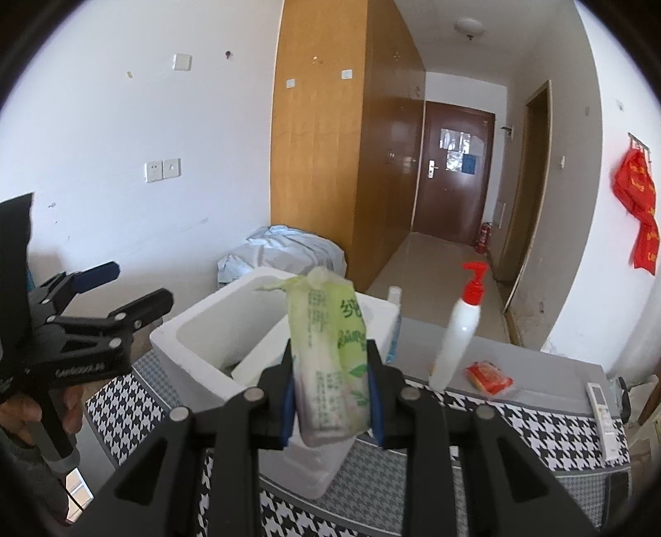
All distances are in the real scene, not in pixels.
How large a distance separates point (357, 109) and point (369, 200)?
0.602 m

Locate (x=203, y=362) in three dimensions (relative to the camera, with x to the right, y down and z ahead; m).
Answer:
(-0.095, 0.060, 0.164)

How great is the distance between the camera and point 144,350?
954mm

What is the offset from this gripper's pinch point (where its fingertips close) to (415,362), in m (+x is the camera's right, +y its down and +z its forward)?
(0.141, 0.099, 0.264)

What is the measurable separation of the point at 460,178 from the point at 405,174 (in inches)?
47.53

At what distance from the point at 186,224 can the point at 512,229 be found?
2778 millimetres

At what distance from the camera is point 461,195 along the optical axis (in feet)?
10.234

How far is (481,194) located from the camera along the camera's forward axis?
9.742 ft

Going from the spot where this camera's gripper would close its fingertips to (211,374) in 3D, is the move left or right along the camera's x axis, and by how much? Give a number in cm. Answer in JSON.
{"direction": "left", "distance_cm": 8.5}

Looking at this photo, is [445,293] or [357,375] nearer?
[357,375]

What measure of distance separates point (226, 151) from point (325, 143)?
542mm

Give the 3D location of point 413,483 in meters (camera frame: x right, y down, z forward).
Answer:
(0.019, 0.048, 0.043)

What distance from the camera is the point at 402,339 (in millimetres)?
444

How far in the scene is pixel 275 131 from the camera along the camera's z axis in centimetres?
133.8

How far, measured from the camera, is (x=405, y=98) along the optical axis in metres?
1.789

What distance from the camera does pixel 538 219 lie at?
4.548 ft

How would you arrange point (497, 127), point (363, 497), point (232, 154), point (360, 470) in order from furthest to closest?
point (497, 127)
point (232, 154)
point (360, 470)
point (363, 497)

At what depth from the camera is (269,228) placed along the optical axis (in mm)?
1598

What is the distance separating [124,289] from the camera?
2.687 ft

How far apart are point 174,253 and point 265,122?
3.064 ft

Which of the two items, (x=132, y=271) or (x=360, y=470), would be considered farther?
(x=132, y=271)

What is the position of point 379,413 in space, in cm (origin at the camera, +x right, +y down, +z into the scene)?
(1.6, 4.3, 7.4)

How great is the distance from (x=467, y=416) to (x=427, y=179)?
3.763 metres

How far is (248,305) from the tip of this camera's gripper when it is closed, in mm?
179

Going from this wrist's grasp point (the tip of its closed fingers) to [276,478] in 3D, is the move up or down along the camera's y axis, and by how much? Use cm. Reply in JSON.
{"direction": "down", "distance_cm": 16.2}

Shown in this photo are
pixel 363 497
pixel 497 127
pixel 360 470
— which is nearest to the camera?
pixel 363 497

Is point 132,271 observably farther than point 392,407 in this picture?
Yes
